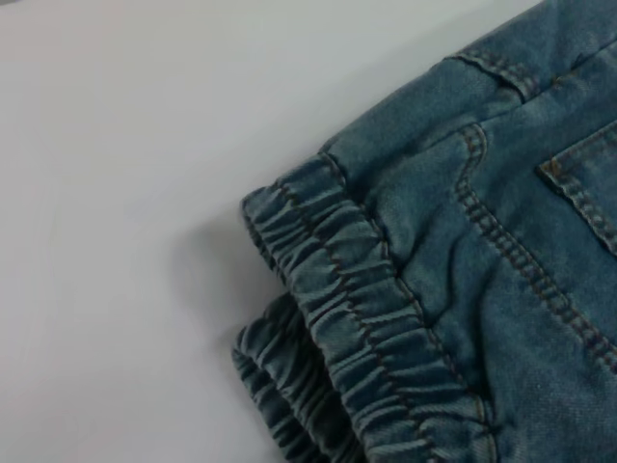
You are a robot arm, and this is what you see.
**Check whether pixel column 138, row 16 lies at a greater depth than pixel column 111, row 235. Format: JSON**
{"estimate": true}

**Determine the additional camera distance of pixel column 350, row 40 over pixel column 182, row 258. Use millimeters. Format: JSON**
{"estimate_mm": 58}

